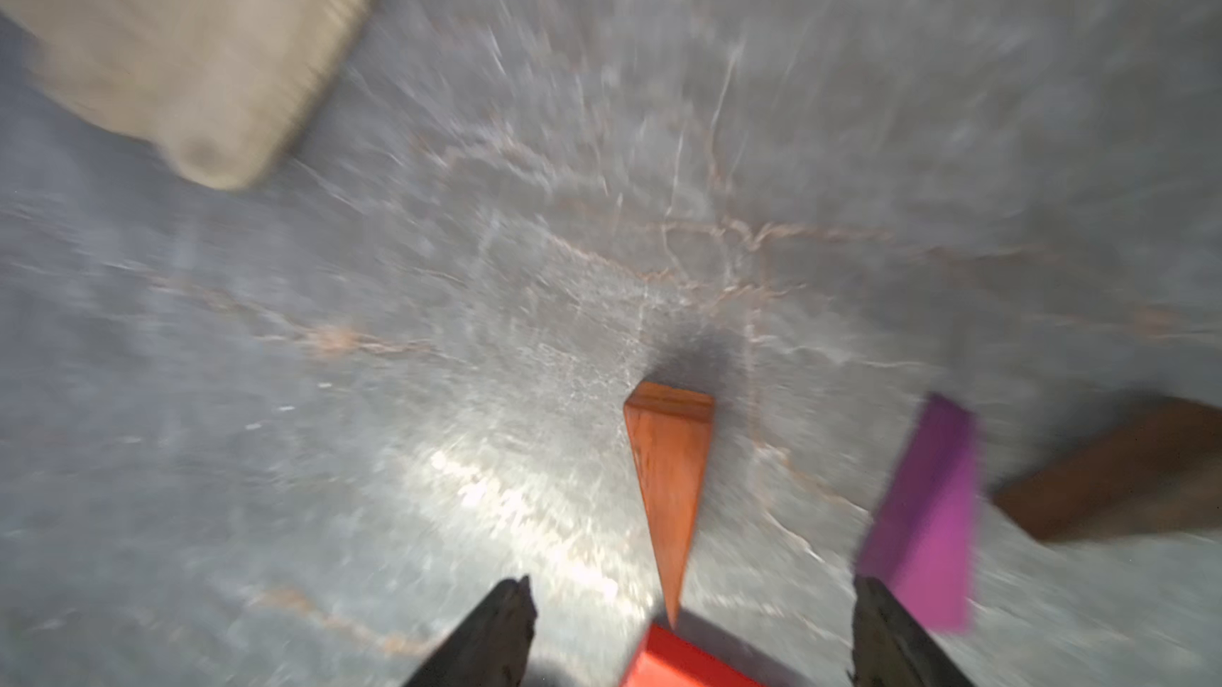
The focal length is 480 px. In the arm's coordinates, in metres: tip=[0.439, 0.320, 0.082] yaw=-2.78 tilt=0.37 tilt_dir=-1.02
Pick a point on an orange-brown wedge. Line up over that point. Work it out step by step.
Orange-brown wedge: at (669, 478)
Where the gripper would land: (693, 520)
Error right in the picture: about -0.006 m
Error up in the picture: about 0.012 m
Picture right, in the arm's axes = (cos(yaw), sin(yaw)) = (cos(-2.78), sin(-2.78)) = (-0.935, -0.354)
Picture up, in the arm's axes = (-sin(yaw), cos(yaw)) = (0.354, -0.935)
Move = error right * picture right + error up * picture up = -0.006 * (-0.935, -0.354) + 0.012 * (0.354, -0.935) = (0.010, -0.009) m
Goal = tip + move = (0.439, 0.320) + (0.010, -0.009) = (0.449, 0.311) m
Distance to move = sqrt(0.010^2 + (-0.009)^2) = 0.013 m
Lined up before moving (within 0.02 m)? 0.013 < 0.02, so yes
